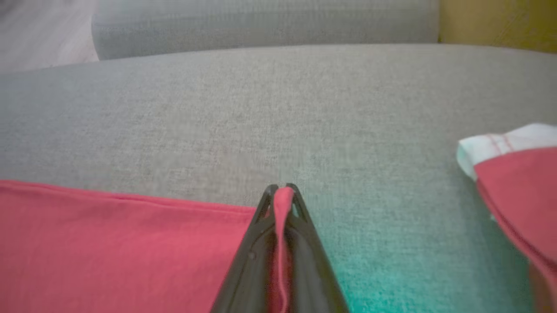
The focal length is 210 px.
viewer distance to the surface at (471,299) ... 8.4 centimeters
the surface at (98,117) range from camera ... 14.7 centimeters
distant one of the surface at (154,29), the surface at (195,297) ... the surface at (154,29)
the surface at (134,265) range from camera ... 8.8 centimeters
the surface at (497,199) camera depth ... 8.0 centimeters
the surface at (253,43) to the surface at (497,199) dist ... 30.8 centimeters
